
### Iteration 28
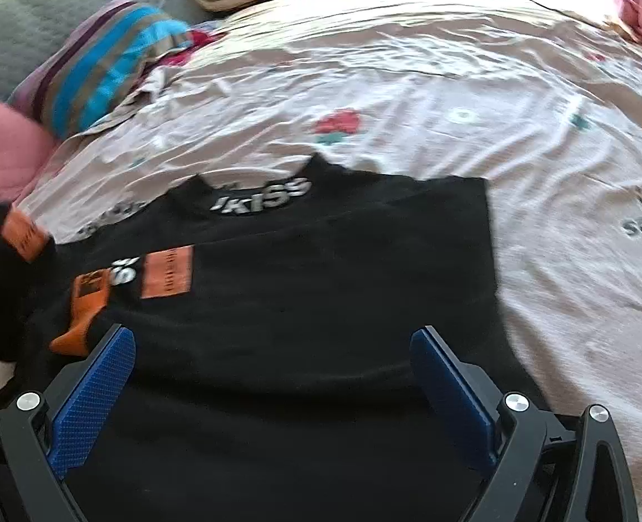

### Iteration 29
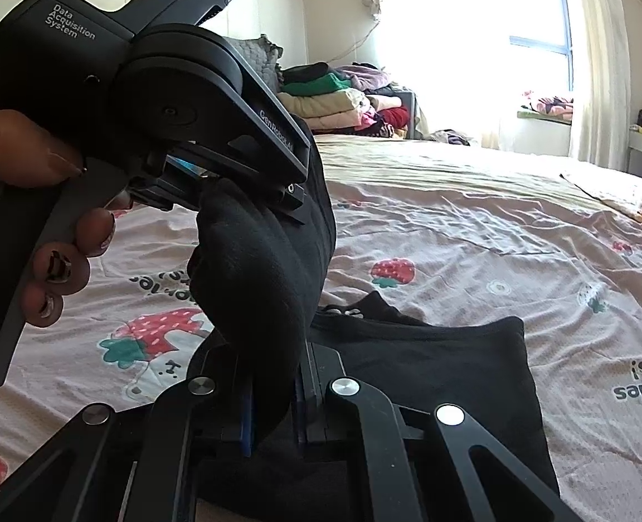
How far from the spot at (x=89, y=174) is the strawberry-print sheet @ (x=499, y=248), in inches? 21.3 inches
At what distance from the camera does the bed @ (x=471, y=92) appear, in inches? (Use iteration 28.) 14.1 inches
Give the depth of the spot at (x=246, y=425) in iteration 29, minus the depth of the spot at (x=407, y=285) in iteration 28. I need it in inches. -5.6 inches
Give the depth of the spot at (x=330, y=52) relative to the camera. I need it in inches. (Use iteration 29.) 99.2 inches
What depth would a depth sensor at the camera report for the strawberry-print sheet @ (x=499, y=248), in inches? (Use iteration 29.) 19.4 inches
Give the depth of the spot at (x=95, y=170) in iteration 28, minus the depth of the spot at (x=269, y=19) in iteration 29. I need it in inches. -61.1 inches
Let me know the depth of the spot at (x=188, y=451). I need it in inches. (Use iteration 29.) 2.2 inches
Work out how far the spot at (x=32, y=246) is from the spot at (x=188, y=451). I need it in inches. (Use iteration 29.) 2.8 inches
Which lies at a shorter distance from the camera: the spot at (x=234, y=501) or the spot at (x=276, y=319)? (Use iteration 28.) the spot at (x=234, y=501)
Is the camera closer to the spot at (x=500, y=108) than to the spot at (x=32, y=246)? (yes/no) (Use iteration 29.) no
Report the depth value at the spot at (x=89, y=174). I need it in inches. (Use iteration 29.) 3.4 inches
